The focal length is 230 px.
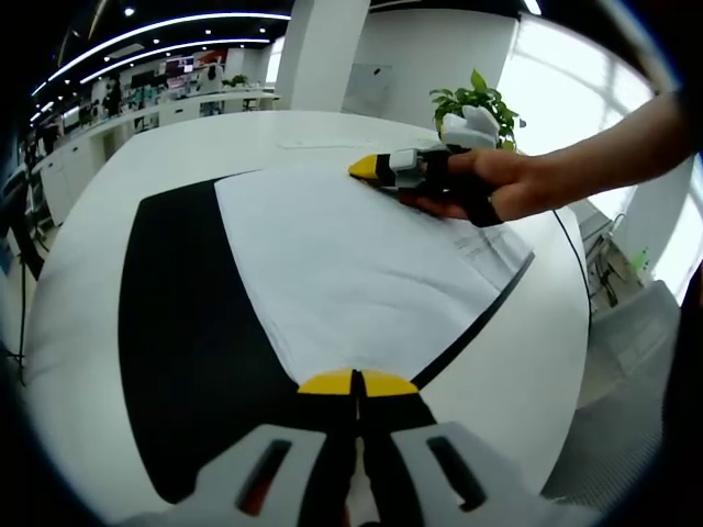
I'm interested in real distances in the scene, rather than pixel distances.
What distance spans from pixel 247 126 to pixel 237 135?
0.367ft

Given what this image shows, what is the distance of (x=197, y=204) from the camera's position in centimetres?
20.9

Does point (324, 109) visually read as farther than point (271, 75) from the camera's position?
No

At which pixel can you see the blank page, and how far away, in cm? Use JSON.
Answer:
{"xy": [353, 265], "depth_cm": 18.2}

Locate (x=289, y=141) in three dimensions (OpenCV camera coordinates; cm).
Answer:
(-13.7, -26.0, 42.8)

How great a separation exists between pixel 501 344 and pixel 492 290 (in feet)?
0.174

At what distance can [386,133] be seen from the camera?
0.723 metres

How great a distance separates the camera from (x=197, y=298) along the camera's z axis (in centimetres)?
13.3

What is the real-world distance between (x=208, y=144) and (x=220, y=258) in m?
0.380

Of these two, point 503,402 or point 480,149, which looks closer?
point 503,402

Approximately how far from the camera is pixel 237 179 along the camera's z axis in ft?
0.853

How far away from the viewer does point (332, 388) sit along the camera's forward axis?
0.288ft

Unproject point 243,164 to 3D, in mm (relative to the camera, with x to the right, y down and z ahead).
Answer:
(-171, -154, 305)

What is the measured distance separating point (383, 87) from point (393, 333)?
3.396 m

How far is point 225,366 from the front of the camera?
0.107 metres

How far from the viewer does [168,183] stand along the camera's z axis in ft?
0.768

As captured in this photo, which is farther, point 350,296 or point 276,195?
point 276,195

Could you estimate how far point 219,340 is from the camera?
0.117 metres

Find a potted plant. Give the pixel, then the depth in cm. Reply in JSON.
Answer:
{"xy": [478, 93], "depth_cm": 59.8}
